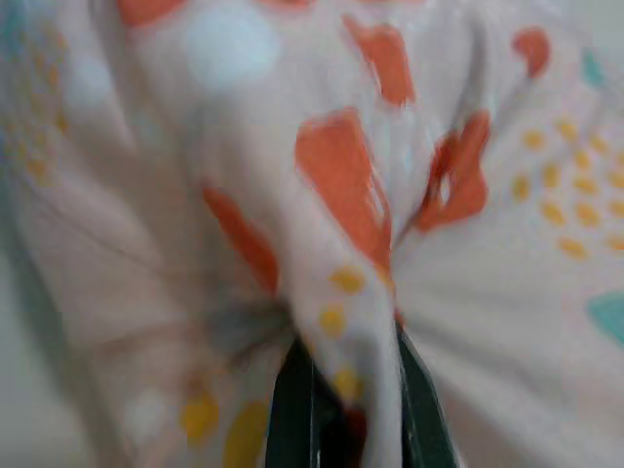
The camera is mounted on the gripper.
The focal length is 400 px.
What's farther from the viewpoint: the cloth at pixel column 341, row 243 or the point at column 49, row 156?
That would be the point at column 49, row 156.
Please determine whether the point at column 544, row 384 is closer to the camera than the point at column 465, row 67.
Yes
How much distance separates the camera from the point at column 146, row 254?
About 0.100 m from the camera.
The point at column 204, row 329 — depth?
It's 0.099 m away.
